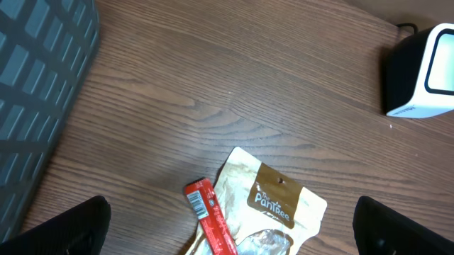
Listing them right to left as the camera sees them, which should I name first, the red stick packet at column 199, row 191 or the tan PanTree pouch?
The tan PanTree pouch.
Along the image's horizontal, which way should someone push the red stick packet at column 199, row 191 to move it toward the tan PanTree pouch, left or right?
Right.
